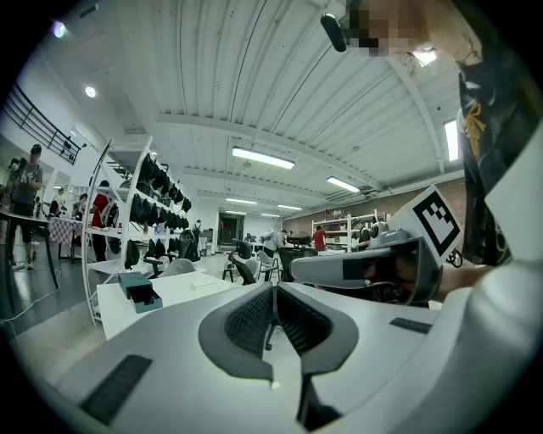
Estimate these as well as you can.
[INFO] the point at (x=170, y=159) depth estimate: 9 feet
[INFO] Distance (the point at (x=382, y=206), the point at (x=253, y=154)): 13 feet
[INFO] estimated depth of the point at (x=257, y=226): 18 feet
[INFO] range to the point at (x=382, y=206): 11 feet
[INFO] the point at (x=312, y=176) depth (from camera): 12 feet
